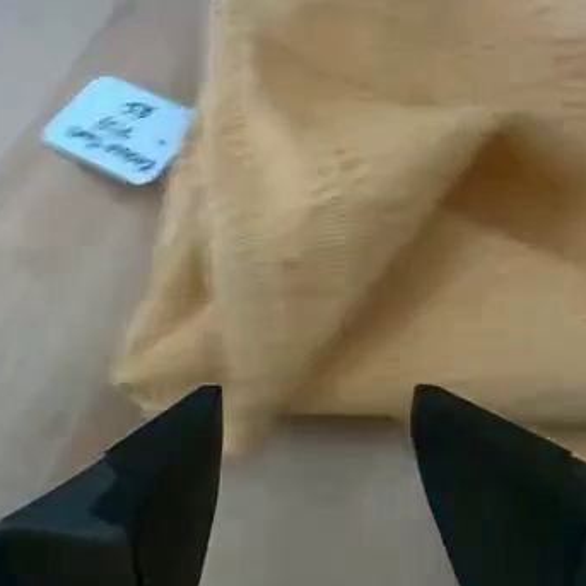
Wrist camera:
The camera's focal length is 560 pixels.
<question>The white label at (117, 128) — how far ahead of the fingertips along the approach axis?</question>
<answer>103 mm</answer>
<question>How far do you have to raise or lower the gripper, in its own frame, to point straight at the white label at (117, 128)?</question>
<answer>50 mm up</answer>
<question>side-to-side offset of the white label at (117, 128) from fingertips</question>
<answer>62 mm to the left</answer>
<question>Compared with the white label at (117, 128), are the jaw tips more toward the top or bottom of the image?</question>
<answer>bottom</answer>
